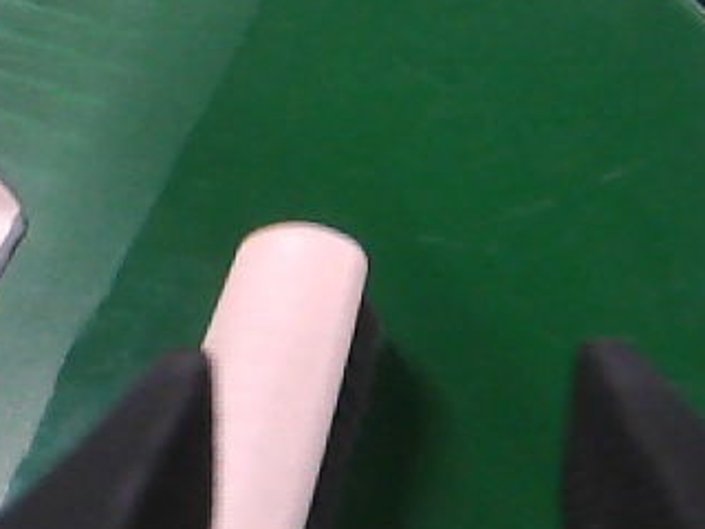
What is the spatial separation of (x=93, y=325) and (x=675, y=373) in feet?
0.602

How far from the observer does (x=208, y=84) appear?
42.4 cm

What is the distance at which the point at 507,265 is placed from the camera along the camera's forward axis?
1.197 ft

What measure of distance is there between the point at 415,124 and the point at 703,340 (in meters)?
0.132

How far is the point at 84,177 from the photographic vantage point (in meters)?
0.397

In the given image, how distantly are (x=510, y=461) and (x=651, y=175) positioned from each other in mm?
125

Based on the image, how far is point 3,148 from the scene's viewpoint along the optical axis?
0.406m

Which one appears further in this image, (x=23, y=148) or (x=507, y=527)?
(x=23, y=148)

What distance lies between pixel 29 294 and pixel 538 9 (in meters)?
0.230

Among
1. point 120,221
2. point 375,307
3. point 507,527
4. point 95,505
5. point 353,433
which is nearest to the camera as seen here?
point 95,505

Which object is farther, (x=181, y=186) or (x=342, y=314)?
(x=181, y=186)

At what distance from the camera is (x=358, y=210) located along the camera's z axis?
38.2 cm

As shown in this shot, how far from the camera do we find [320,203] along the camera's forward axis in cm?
38.5

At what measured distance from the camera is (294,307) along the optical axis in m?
0.287

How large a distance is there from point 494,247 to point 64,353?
0.143 m

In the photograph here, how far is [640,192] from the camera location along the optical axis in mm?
381

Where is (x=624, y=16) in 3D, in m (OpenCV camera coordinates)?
(0.112, -0.102, 0.440)

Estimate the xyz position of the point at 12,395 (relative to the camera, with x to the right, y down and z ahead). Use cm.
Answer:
(-10.3, 3.9, 34.2)

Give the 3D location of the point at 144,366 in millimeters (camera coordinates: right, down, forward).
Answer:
(-65, 32, 348)

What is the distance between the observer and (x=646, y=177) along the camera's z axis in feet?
1.266

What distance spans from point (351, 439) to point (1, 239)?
0.141 metres

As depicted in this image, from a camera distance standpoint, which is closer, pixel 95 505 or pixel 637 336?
pixel 95 505

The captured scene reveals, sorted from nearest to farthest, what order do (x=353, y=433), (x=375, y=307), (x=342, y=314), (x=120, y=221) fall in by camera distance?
(x=342, y=314) → (x=353, y=433) → (x=375, y=307) → (x=120, y=221)
